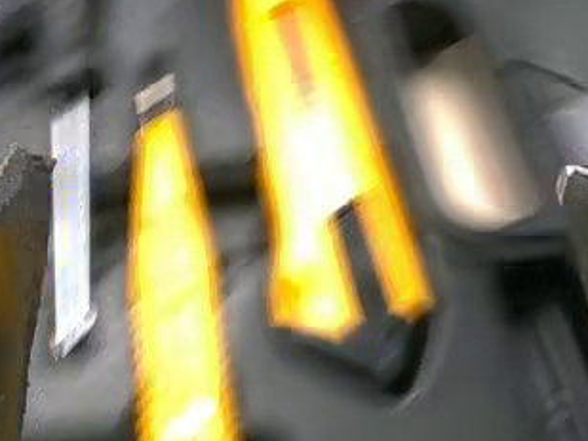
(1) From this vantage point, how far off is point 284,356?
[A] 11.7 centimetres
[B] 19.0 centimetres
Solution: [B] 19.0 centimetres
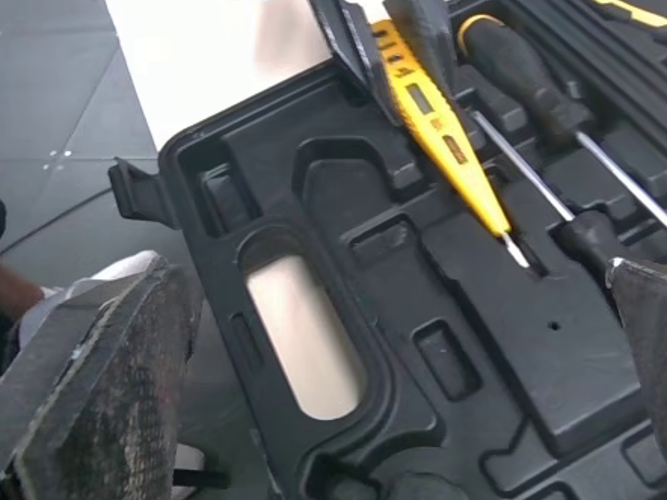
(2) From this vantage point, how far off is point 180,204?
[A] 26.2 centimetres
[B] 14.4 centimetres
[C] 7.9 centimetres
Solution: [A] 26.2 centimetres
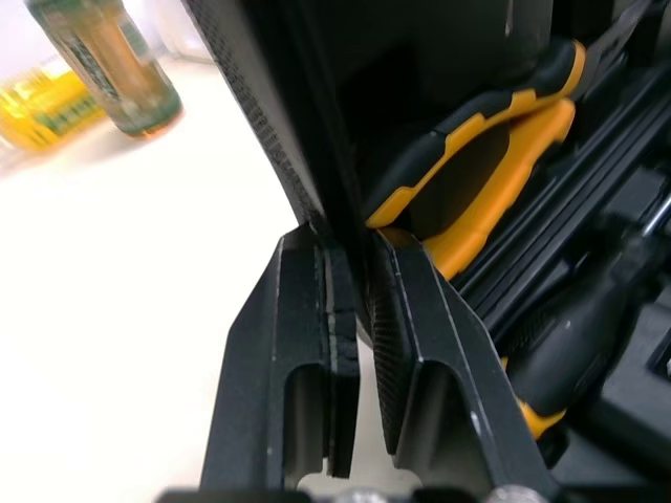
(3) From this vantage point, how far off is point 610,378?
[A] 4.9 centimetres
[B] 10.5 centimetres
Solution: [B] 10.5 centimetres
